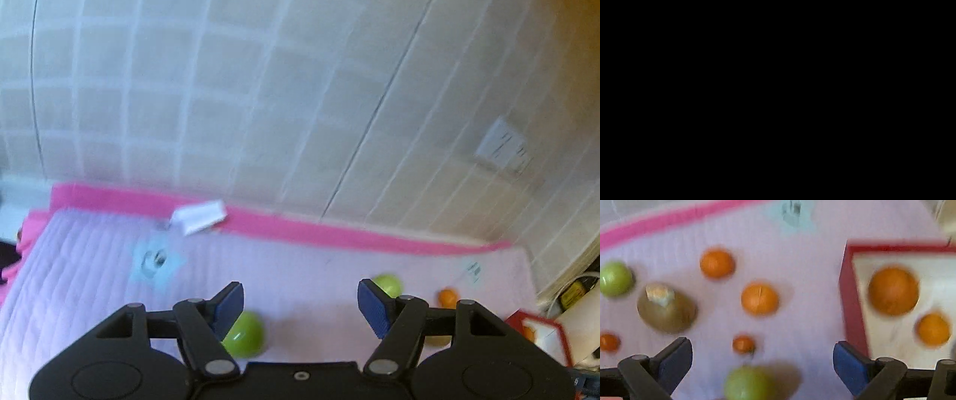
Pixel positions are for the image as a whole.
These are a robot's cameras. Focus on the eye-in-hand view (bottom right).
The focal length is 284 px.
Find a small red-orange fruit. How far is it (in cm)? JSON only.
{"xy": [744, 344], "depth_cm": 27.3}
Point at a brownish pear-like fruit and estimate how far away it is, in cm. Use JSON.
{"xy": [667, 309], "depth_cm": 27.2}
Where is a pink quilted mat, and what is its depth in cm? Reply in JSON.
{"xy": [823, 235], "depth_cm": 37.5}
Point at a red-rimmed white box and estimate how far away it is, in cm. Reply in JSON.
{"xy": [853, 311], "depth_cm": 26.1}
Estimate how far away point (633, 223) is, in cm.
39.2
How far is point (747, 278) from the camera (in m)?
0.34
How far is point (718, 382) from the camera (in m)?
0.26
